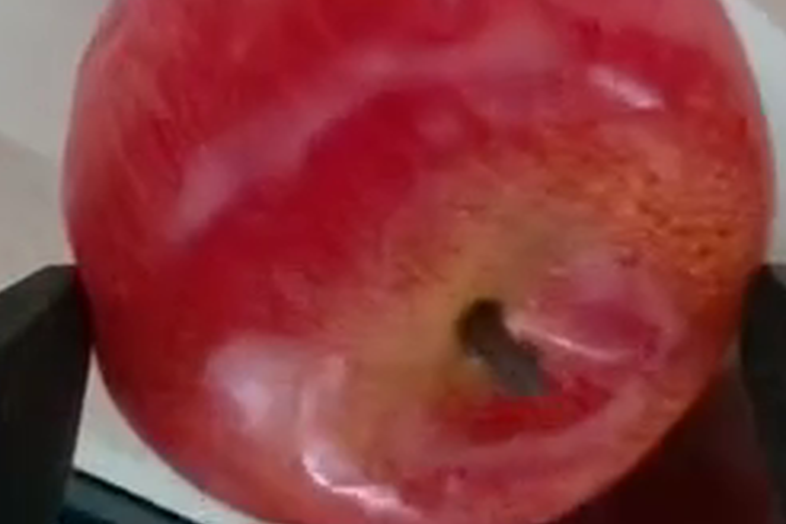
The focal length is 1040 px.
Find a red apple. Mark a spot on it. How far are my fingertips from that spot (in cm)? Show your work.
Where the fingertips would meet: pixel (416, 310), depth ~ 10.9 cm
Red apple: pixel (423, 193), depth ~ 8.9 cm
Forward = object depth - fingertip depth = 8.9 - 10.9 = -2.0 cm
Right of the fingertips ~ -0.1 cm
Down from the fingertips ~ -1.3 cm
Straight-line distance = sqrt(forward**2 + right**2 + down**2) = sqrt((-2.0)**2 + (-0.1)**2 + (-1.3)**2) = 2.4 cm
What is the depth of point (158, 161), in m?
0.093
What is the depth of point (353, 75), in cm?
8.7
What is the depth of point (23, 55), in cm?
15.6
